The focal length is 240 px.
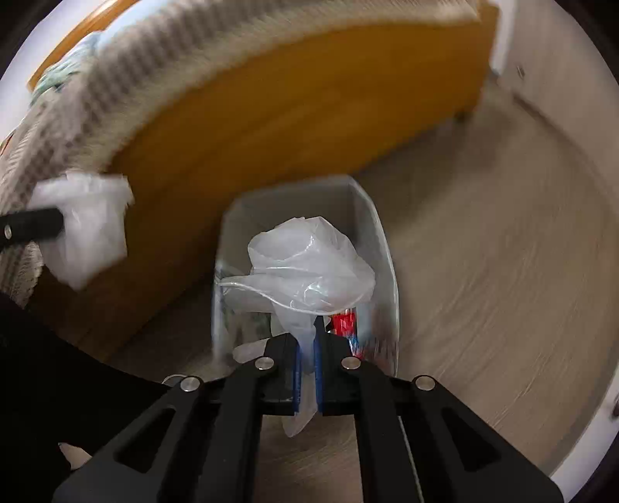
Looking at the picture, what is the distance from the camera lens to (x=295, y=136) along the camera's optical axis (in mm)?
290

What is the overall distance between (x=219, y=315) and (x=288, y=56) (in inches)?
11.83

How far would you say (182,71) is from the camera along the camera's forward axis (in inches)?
5.41

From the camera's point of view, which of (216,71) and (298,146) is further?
(298,146)

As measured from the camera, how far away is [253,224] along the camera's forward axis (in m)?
0.357

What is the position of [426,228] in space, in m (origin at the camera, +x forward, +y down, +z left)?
(0.447, -0.061, -0.245)

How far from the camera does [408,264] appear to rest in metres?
0.434

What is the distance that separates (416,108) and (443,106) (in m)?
0.119

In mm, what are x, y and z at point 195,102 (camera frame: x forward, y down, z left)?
(173, -147, 106)

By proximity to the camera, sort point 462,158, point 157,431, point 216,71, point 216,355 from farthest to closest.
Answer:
1. point 462,158
2. point 216,355
3. point 216,71
4. point 157,431

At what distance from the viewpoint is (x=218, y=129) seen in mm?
216

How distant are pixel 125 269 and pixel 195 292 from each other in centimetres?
21.4

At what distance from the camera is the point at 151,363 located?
45.2 cm

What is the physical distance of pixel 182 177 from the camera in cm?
23.9

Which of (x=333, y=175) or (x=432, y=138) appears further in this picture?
(x=432, y=138)

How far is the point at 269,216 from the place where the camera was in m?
0.356

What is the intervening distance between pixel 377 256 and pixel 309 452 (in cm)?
39.1
